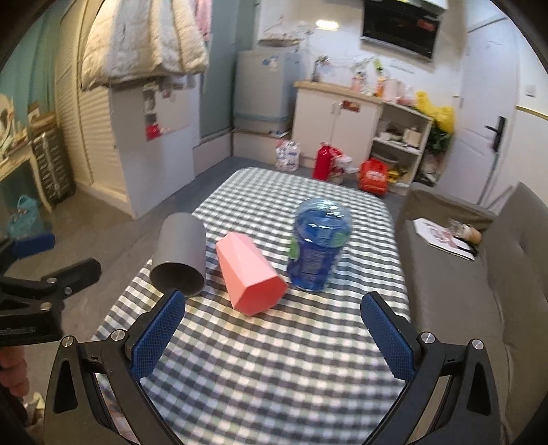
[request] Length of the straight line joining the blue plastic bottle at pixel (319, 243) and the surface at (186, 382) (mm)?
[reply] Straight-line distance, the blue plastic bottle at pixel (319, 243) to the surface at (186, 382): 211 mm.
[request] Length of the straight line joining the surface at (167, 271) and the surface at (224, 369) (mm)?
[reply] Straight-line distance, the surface at (167, 271) to the surface at (224, 369): 151 mm.
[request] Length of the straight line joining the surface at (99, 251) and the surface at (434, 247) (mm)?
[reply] Straight-line distance, the surface at (99, 251) to the surface at (434, 247): 1670 mm.
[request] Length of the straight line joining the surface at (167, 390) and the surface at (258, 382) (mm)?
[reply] Straight-line distance, the surface at (167, 390) to the surface at (258, 382): 99 mm.
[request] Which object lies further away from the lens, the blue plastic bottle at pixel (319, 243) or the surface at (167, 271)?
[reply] When the blue plastic bottle at pixel (319, 243) and the surface at (167, 271) are compared by camera distance, the farther is the surface at (167, 271).
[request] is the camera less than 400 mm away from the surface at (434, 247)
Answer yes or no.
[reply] No
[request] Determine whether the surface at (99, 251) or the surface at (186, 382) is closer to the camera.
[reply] Of the surface at (99, 251) and the surface at (186, 382), nearest the camera position is the surface at (186, 382).
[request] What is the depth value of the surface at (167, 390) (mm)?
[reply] In camera coordinates, the surface at (167, 390) has a depth of 154 mm.
